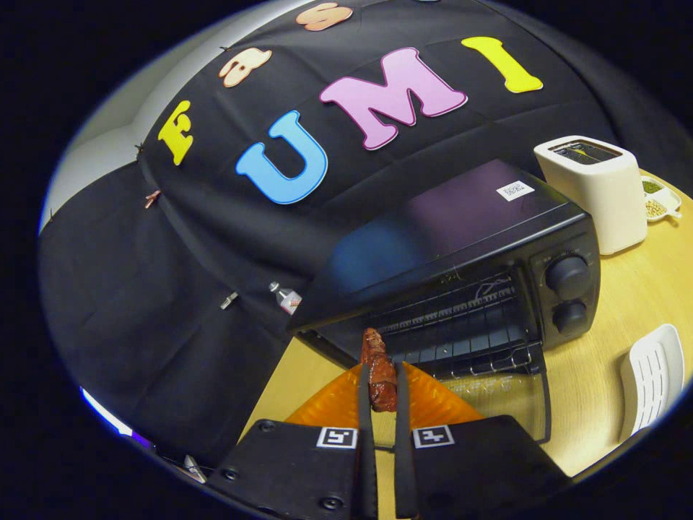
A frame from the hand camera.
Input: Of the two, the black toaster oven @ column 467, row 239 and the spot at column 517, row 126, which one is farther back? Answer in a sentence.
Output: Between the black toaster oven @ column 467, row 239 and the spot at column 517, row 126, the more distant from the lens is the spot at column 517, row 126.
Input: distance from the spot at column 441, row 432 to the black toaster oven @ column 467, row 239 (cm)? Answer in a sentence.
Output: The actual distance between the spot at column 441, row 432 and the black toaster oven @ column 467, row 239 is close to 15.8cm.
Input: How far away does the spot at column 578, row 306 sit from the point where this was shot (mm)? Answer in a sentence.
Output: The camera sees the spot at column 578, row 306 at a depth of 125mm.
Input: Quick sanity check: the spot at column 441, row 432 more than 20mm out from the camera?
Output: yes
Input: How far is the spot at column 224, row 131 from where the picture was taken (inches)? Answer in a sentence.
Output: The spot at column 224, row 131 has a depth from the camera of 26.3in.
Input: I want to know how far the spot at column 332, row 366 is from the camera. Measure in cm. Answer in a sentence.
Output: The camera is separated from the spot at column 332, row 366 by 44.3cm.
